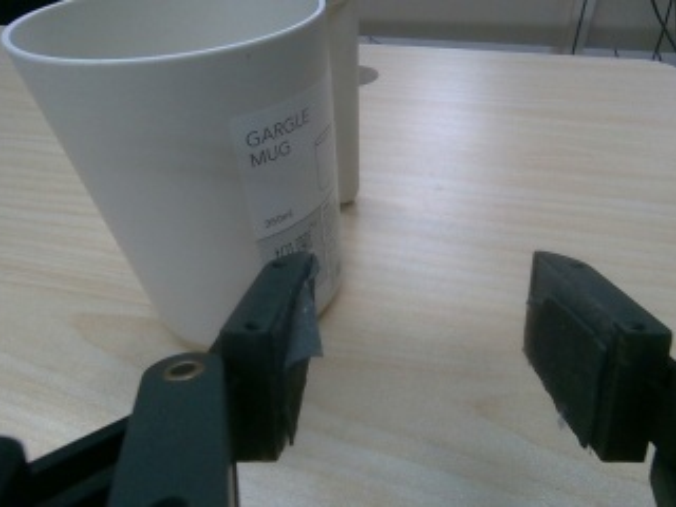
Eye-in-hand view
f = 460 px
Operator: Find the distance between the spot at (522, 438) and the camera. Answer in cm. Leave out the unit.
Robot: 12.6
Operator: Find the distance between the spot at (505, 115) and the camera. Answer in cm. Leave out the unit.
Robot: 28.6
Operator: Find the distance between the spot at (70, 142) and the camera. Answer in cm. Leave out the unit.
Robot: 11.0
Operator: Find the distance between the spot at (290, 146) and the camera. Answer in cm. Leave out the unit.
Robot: 11.2
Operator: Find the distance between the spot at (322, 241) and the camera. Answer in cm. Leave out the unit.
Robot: 14.0
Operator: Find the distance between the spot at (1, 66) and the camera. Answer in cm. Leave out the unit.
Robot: 42.3
